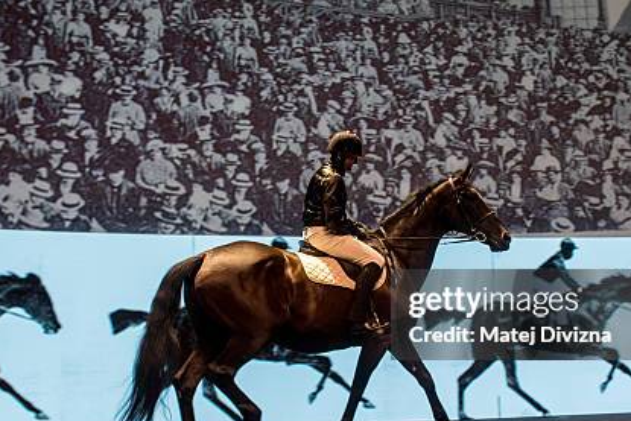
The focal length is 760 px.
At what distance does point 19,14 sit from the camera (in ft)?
24.9

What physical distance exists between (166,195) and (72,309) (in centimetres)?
151

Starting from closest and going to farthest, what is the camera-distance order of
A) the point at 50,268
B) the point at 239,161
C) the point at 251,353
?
1. the point at 251,353
2. the point at 50,268
3. the point at 239,161

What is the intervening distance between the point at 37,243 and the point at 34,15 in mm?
2409

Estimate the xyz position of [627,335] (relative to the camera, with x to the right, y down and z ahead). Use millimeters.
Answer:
(3358, 1343, 8255)

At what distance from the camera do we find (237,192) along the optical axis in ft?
26.3

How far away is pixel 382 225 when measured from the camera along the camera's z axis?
5.97 m

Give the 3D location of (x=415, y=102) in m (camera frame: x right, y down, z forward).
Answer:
(1.17, -1.25, 8.88)

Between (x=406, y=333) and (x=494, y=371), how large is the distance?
8.72 ft

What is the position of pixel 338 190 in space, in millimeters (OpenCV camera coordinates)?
(163, -141, 5459)

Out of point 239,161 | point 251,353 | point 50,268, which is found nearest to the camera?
point 251,353

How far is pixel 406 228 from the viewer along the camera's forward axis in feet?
19.2

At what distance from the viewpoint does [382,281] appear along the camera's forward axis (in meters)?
5.58

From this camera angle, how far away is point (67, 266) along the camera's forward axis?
6940mm

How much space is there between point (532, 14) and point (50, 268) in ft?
20.5

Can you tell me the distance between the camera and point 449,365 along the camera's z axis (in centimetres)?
785

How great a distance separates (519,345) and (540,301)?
536 mm

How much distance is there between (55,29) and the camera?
7.71 metres

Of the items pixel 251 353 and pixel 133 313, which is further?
pixel 133 313

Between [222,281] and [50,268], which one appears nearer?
[222,281]

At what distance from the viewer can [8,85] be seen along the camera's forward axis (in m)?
7.41

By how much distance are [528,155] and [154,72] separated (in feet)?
14.3

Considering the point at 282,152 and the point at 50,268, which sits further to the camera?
the point at 282,152
